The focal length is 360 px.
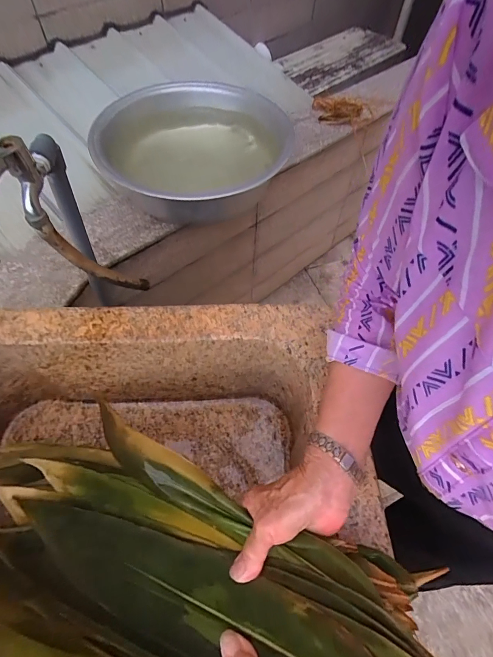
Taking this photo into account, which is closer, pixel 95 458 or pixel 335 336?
pixel 335 336

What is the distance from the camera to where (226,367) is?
0.503 meters

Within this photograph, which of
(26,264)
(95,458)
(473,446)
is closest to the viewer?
(473,446)

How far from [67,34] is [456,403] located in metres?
1.501

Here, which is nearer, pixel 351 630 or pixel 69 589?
pixel 351 630

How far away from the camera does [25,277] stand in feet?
2.425

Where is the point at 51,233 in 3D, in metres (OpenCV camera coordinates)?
(-0.224, -0.109, 0.412)

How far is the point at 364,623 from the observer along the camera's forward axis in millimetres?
234

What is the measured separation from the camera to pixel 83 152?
1.021 meters

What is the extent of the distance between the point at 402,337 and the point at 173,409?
1.377 ft

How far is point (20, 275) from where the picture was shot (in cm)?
73.9

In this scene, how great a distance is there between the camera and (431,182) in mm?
198

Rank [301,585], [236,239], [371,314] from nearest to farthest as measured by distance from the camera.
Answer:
[301,585]
[371,314]
[236,239]

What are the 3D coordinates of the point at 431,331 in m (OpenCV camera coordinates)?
(0.117, 0.002, 0.226)

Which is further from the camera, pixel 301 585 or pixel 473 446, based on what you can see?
pixel 301 585

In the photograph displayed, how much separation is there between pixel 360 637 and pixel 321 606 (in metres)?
0.033

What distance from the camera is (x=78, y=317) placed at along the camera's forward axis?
44.8 cm

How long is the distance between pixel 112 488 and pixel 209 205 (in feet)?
1.862

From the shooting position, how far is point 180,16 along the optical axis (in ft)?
4.343

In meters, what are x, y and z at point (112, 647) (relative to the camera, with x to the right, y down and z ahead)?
(-0.108, 0.258, 0.290)

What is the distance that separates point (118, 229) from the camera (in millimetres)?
830

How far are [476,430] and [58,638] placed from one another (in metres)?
0.371

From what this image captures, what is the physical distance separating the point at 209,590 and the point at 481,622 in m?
1.094
